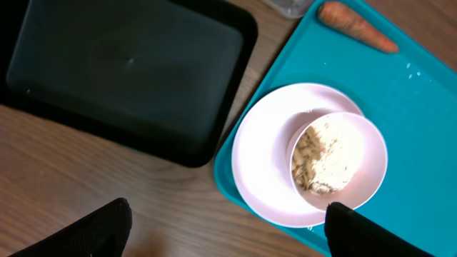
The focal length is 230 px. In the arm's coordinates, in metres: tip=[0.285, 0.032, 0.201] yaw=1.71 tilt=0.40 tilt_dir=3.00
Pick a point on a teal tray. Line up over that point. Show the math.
Teal tray: at (400, 86)
Spot straight below the gripper: (209, 143)
Error right in the image ≈ 0.263 m
Error up in the image ≈ 0.078 m
Image right, in the arm's axes = (cos(yaw), sin(yaw)) = (cos(1.71), sin(1.71)) = (-0.139, 0.990)
Image up, in the arm's axes = (-sin(yaw), cos(yaw)) = (-0.990, -0.139)
Move = error right · image right + error up · image up = 0.263 · (-0.139, 0.990) + 0.078 · (-0.990, -0.139) = (-0.114, 0.250) m
Goal = tip + move = (0.285, 0.032) + (-0.114, 0.250) = (0.171, 0.282) m
Distance to move = √((-0.114)² + 0.250²) = 0.275 m
Lined up before moving (within 0.02 m)? 0.275 ≥ 0.02, so no
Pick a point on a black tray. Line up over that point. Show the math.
Black tray: at (123, 68)
Spot straight below the gripper: (209, 143)
Error right in the image ≈ -0.105 m
Error up in the image ≈ 0.092 m
Image right, in the arm's axes = (cos(yaw), sin(yaw)) = (cos(1.71), sin(1.71)) = (-0.139, 0.990)
Image up, in the arm's axes = (-sin(yaw), cos(yaw)) = (-0.990, -0.139)
Move = error right · image right + error up · image up = -0.105 · (-0.139, 0.990) + 0.092 · (-0.990, -0.139) = (-0.076, -0.117) m
Goal = tip + move = (0.285, 0.032) + (-0.076, -0.117) = (0.209, -0.085) m
Distance to move = √((-0.076)² + (-0.117)²) = 0.140 m
Lined up before moving (within 0.02 m)? 0.140 ≥ 0.02, so no
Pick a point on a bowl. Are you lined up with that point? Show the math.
Bowl: at (368, 153)
Spot straight below the gripper: (209, 143)
Error right in the image ≈ 0.201 m
Error up in the image ≈ -0.010 m
Image right, in the arm's axes = (cos(yaw), sin(yaw)) = (cos(1.71), sin(1.71)) = (-0.139, 0.990)
Image up, in the arm's axes = (-sin(yaw), cos(yaw)) = (-0.990, -0.139)
Move = error right · image right + error up · image up = 0.201 · (-0.139, 0.990) + (-0.010) · (-0.990, -0.139) = (-0.018, 0.200) m
Goal = tip + move = (0.285, 0.032) + (-0.018, 0.200) = (0.267, 0.232) m
Distance to move = √((-0.018)² + 0.200²) = 0.201 m
Lined up (within 0.02 m)? 0.201 ≥ 0.02, so no
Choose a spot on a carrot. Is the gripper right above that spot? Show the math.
Carrot: at (338, 17)
Spot straight below the gripper: (209, 143)
Error right in the image ≈ 0.152 m
Error up in the image ≈ 0.154 m
Image right, in the arm's axes = (cos(yaw), sin(yaw)) = (cos(1.71), sin(1.71)) = (-0.139, 0.990)
Image up, in the arm's axes = (-sin(yaw), cos(yaw)) = (-0.990, -0.139)
Move = error right · image right + error up · image up = 0.152 · (-0.139, 0.990) + 0.154 · (-0.990, -0.139) = (-0.174, 0.129) m
Goal = tip + move = (0.285, 0.032) + (-0.174, 0.129) = (0.111, 0.161) m
Distance to move = √((-0.174)² + 0.129²) = 0.217 m
Lined up (within 0.02 m)? 0.217 ≥ 0.02, so no
